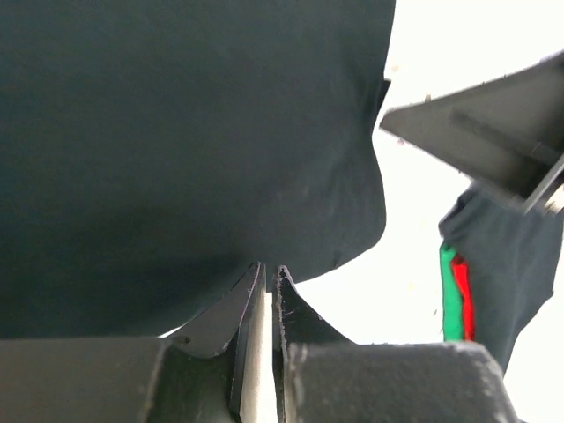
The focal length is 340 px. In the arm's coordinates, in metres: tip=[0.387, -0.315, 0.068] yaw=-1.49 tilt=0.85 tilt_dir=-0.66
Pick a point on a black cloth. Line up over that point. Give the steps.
Black cloth: at (187, 140)
Going straight down, the gripper lands at: (228, 248)
Gap right in the picture ~ -0.017 m
Gap up in the picture ~ 0.055 m
Picture right, in the arm's axes = (cos(yaw), sin(yaw)) = (cos(-1.49), sin(-1.49)) = (0.081, -0.997)
Picture up, in the arm's axes = (-sin(yaw), cos(yaw)) = (0.997, 0.081)
Move = gap right * picture right + gap up * picture up = -0.017 * (0.081, -0.997) + 0.055 * (0.997, 0.081) = (0.053, 0.021) m
New position = tip + move = (0.387, -0.315) + (0.053, 0.021) = (0.440, -0.294) m
Distance to move = sqrt(0.053**2 + 0.021**2) = 0.057 m
Lined up before the move (within 0.02 m)? 0.057 >= 0.02, so no
